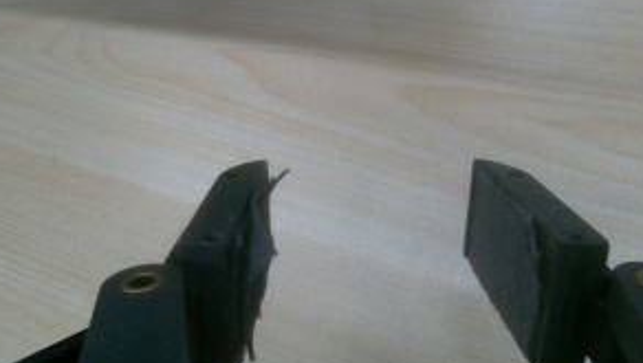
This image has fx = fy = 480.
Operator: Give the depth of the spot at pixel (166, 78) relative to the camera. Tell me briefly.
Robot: Close to 8.2 in.
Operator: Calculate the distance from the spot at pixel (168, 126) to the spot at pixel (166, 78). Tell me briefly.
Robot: 1.0 in
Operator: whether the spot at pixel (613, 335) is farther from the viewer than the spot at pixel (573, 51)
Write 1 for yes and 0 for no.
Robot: 0
